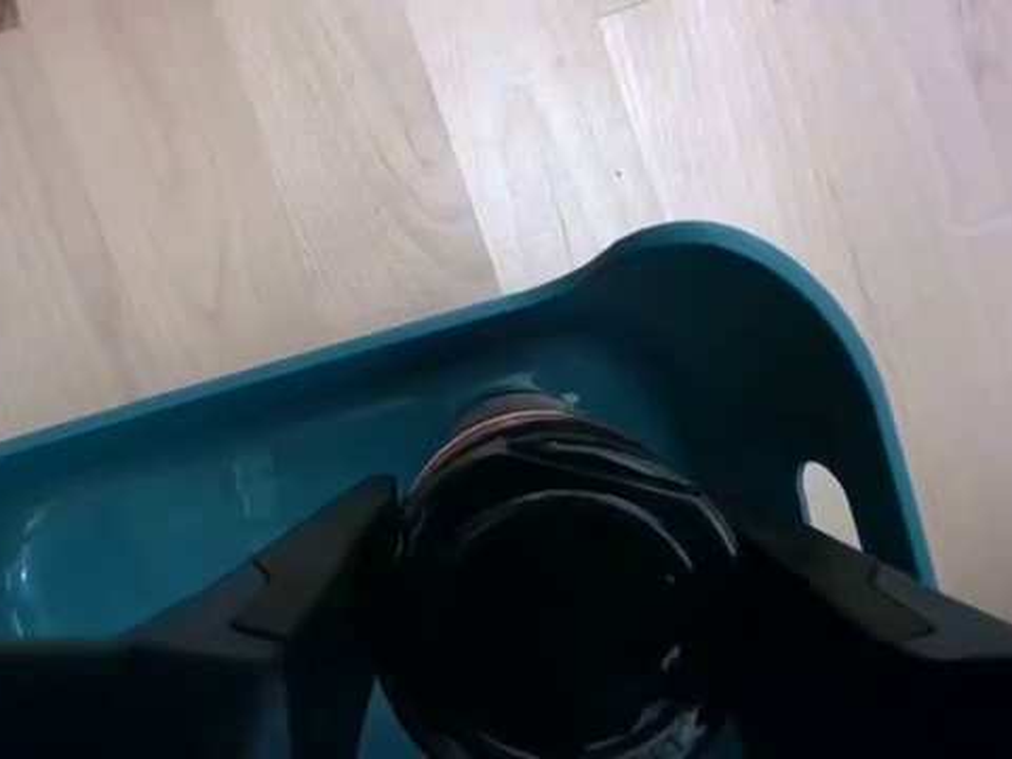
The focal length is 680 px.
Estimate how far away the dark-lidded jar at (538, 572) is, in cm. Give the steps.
Physical size ≈ 4.0 cm
Endpoints: (388, 572), (736, 572)
Apparent size = 736 − 388 = 348 px
Distance = focal length × physical size ÷ apparent size = 680 × 4.0 ÷ 348 = 7.8 cm
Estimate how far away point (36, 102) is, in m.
0.17
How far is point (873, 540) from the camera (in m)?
0.11
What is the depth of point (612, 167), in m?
0.18
